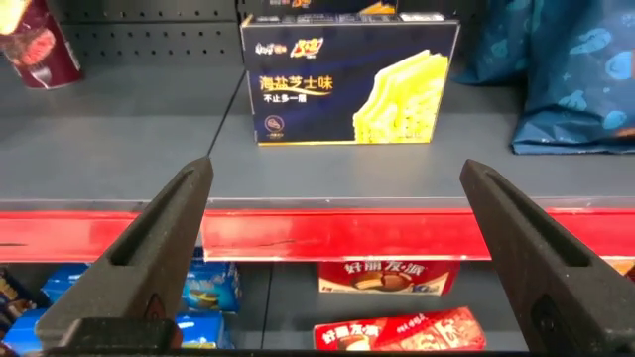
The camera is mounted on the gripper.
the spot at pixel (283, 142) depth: 318 millimeters
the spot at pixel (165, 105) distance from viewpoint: 380 millimeters
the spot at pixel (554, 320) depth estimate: 74 millimeters
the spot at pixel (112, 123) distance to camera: 347 millimeters
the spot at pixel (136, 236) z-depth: 83 millimeters
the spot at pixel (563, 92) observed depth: 283 millimeters
